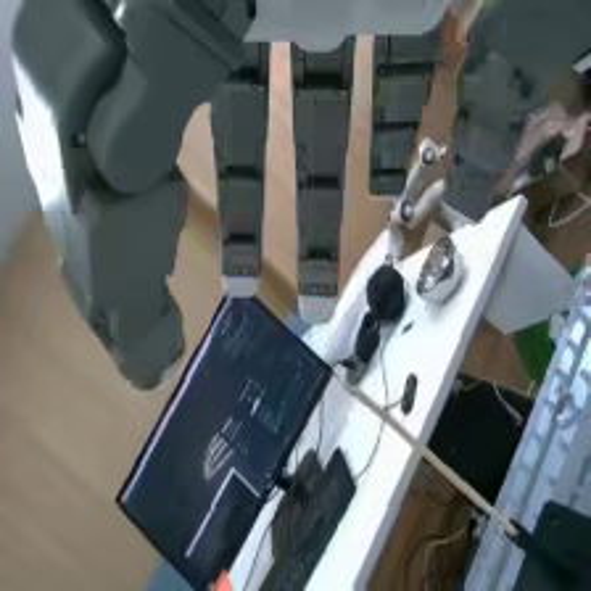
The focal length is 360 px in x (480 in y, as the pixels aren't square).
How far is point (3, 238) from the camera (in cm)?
244.2
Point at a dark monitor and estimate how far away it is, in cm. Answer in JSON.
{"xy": [236, 412], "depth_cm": 95.0}
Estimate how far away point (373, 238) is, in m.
2.82
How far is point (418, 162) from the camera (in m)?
2.79
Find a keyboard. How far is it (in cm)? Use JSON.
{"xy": [317, 518], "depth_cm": 77.3}
